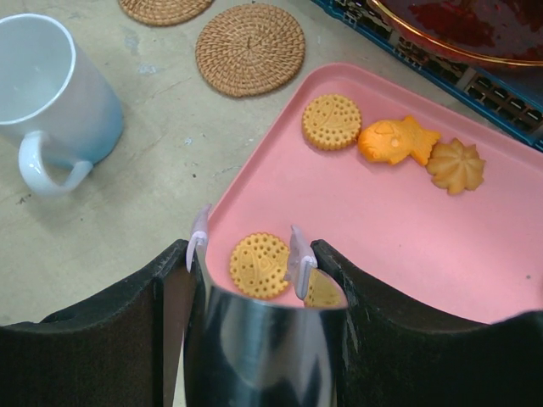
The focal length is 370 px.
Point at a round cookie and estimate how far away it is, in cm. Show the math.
Pixel: (331, 114)
Edge pixels: (302, 122), (361, 122)
Size in the image = 361 - 302 = 59 px
Actual size ≈ 4.6 cm
Distance from the camera = focal length × actual size / size in the image = 370 × 4.6 / 59 = 28.8 cm
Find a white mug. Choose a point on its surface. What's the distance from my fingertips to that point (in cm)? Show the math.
Where the fingertips would meet: at (250, 247), depth ≈ 15.0 cm
White mug: at (31, 88), depth ≈ 28.7 cm
Ahead = object depth - fingertip depth = 28.7 - 15.0 = 13.7 cm
Right of the fingertips ≈ -17.4 cm
Down from the fingertips ≈ -11.1 cm
Total distance = √(ahead² + right² + down²) = √(13.7² + (-17.4)² + (-11.1)²) = 24.8 cm
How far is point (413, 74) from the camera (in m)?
0.315
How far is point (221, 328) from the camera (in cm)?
9.6
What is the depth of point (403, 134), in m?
0.279
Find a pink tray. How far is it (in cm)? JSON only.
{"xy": [466, 249], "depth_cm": 26.7}
